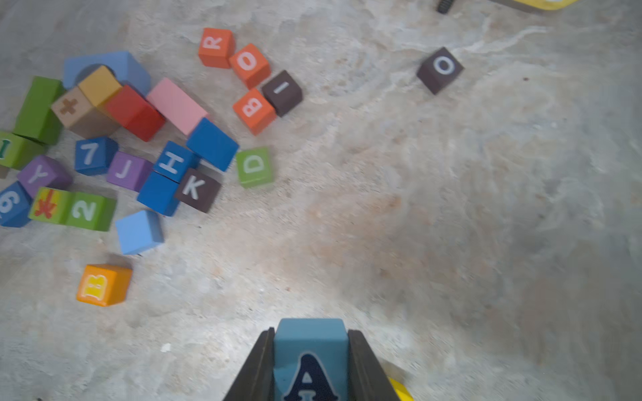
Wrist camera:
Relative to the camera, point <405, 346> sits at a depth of 20cm.
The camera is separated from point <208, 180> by 21cm.
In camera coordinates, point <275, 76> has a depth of 24cm.
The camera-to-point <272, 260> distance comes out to 21cm.
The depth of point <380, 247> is 21cm.
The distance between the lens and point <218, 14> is 26cm.
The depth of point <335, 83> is 24cm.
